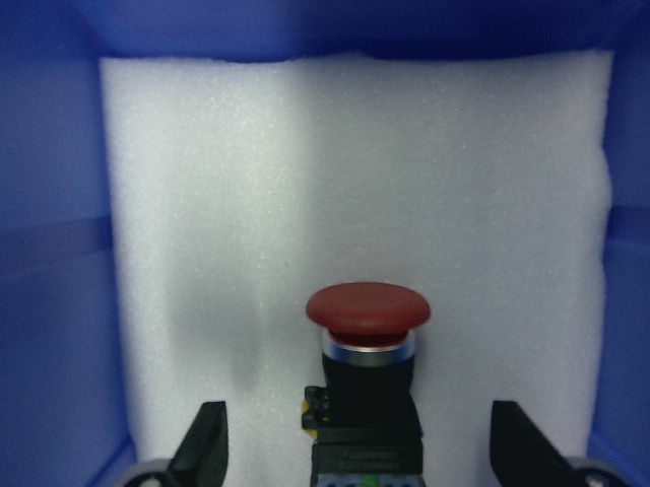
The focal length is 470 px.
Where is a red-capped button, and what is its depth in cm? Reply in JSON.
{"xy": [362, 309], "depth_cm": 13.5}
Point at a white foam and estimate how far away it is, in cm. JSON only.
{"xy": [271, 183], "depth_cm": 16.4}
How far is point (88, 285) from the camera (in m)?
0.152
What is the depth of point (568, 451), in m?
0.174
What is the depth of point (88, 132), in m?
0.153
